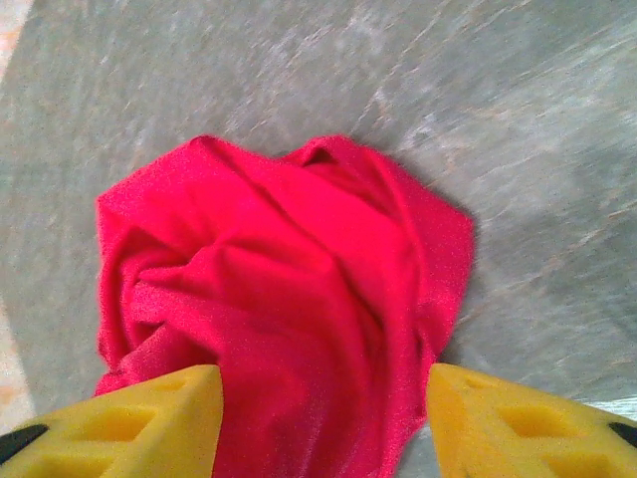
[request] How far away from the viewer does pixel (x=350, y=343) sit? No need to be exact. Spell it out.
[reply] one hundred ninety-seven millimetres
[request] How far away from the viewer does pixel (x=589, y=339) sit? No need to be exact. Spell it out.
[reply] one hundred sixty-eight millimetres
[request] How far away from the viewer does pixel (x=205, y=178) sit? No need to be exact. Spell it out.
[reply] two hundred thirteen millimetres
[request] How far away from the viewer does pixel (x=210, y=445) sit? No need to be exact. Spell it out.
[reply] eighty-six millimetres
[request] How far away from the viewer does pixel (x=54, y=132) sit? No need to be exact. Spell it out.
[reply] four hundred forty-nine millimetres
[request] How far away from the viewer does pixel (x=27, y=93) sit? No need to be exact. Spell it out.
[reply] four hundred seventy-eight millimetres
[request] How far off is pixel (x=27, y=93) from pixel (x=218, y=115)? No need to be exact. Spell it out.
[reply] three hundred fifty-nine millimetres
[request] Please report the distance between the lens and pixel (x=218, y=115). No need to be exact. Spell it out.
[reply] two hundred eighty-five millimetres
